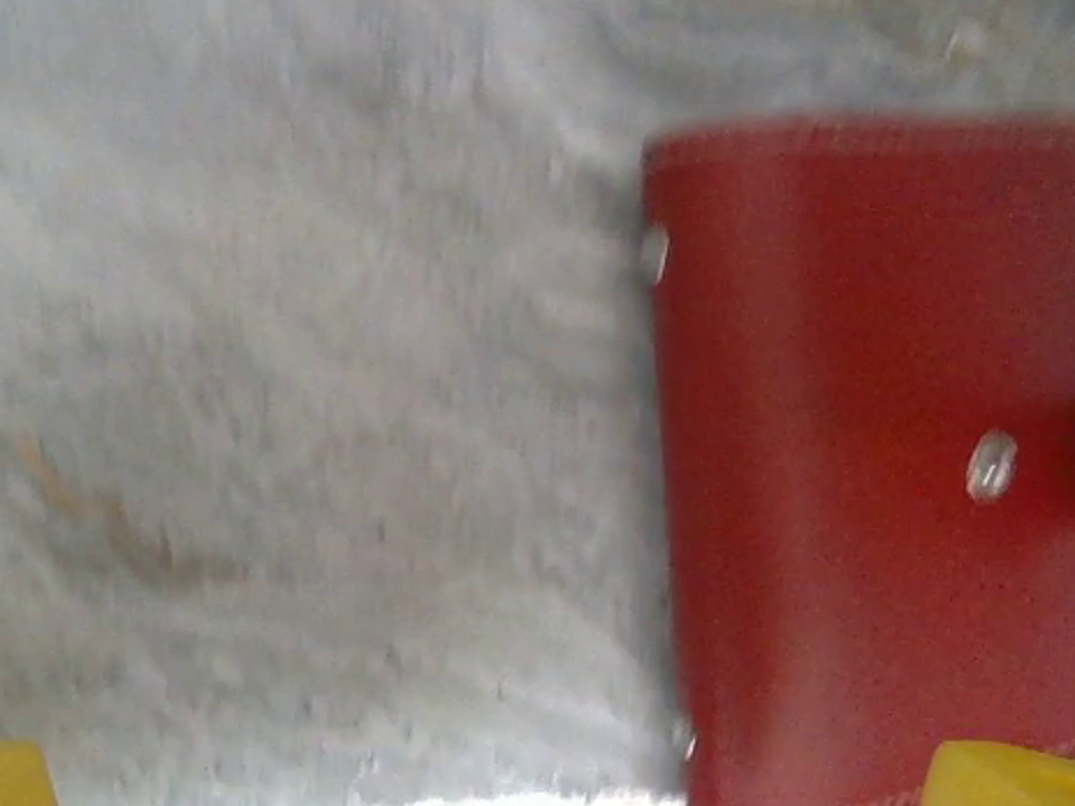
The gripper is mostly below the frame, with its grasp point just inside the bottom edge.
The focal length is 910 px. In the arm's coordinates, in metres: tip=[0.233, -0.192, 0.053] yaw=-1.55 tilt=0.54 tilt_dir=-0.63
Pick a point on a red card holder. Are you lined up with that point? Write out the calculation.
Red card holder: at (895, 427)
Spot straight below the gripper: (387, 687)
Offset right in the picture ≈ 0.072 m
Offset up in the picture ≈ 0.038 m
Picture right, in the arm's axes = (cos(yaw), sin(yaw)) = (cos(-1.55), sin(-1.55)) = (0.021, -1.000)
Picture up, in the arm's axes = (-sin(yaw), cos(yaw)) = (1.000, 0.021)
Move = offset right · picture right + offset up · picture up = 0.072 · (0.021, -1.000) + 0.038 · (1.000, 0.021) = (0.040, -0.071) m
Target = tip + move = (0.233, -0.192) + (0.040, -0.071) = (0.273, -0.263) m
Distance to move = √(0.040² + (-0.071)²) = 0.081 m
Lined up (within 0.02 m)? 0.081 ≥ 0.02, so no
